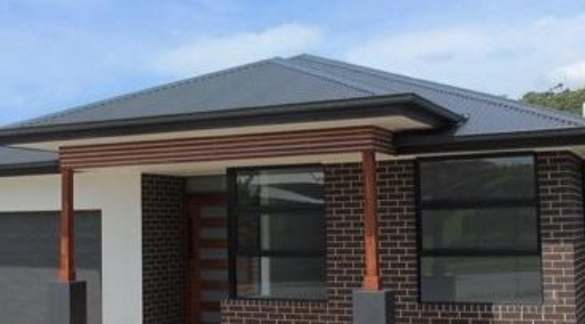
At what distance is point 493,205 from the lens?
849cm

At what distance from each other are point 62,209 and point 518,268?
5.03m

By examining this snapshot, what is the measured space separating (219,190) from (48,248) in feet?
8.93

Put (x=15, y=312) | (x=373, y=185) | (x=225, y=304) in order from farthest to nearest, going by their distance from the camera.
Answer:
1. (x=15, y=312)
2. (x=225, y=304)
3. (x=373, y=185)

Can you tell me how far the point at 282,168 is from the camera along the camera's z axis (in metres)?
9.48

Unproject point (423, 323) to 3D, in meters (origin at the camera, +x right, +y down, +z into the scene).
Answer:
(1.36, 1.68, 8.71)

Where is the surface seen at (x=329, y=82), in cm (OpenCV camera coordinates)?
(37, -81, 844)

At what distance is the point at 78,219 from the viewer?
11.3 m

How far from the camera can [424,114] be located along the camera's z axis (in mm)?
7752

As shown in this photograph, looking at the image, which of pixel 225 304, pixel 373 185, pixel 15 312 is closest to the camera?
pixel 373 185

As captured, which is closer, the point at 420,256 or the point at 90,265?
the point at 420,256

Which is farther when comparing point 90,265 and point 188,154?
point 90,265

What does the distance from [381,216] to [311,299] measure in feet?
4.14

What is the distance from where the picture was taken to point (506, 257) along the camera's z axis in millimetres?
8452

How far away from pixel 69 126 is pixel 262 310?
9.87 ft

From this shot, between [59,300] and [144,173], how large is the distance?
2196 mm

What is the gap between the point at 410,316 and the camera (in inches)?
345

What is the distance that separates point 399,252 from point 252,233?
5.79 ft

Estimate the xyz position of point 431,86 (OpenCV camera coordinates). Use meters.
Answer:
(1.74, -0.94, 10.58)

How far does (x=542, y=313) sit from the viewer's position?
8229 mm

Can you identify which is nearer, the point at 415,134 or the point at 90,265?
the point at 415,134

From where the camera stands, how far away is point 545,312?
8216mm

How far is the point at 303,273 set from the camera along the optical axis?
9412 mm
